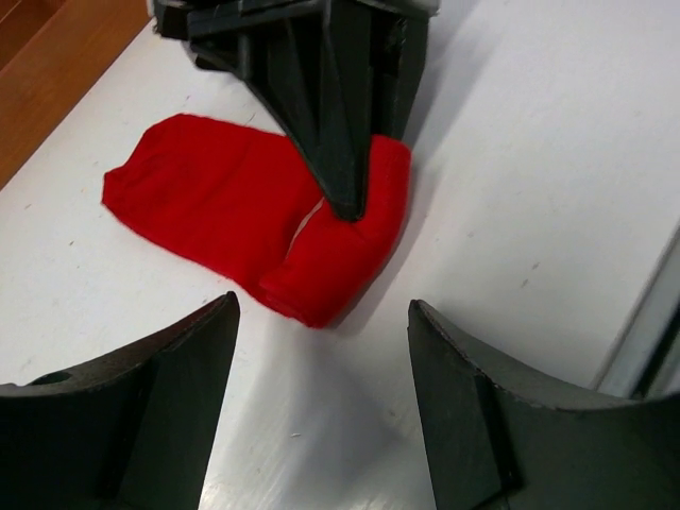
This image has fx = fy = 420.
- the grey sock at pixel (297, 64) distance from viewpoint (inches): no grey sock visible
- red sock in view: yep
